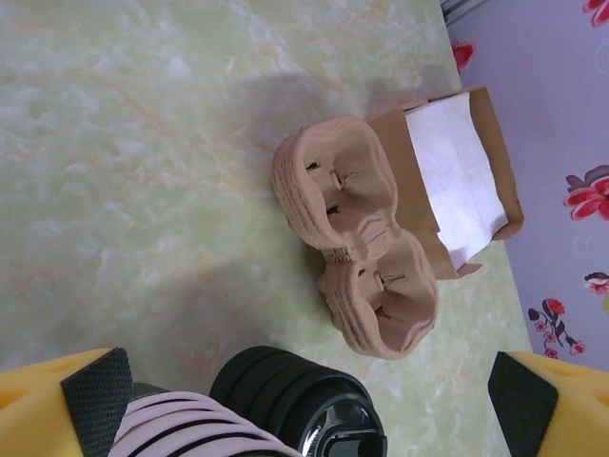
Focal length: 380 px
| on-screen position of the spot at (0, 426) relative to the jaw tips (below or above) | below |
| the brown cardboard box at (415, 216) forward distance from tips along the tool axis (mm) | 313 |
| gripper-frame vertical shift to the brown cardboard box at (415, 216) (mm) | 124 down |
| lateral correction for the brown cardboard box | right |
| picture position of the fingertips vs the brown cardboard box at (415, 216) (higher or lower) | lower |
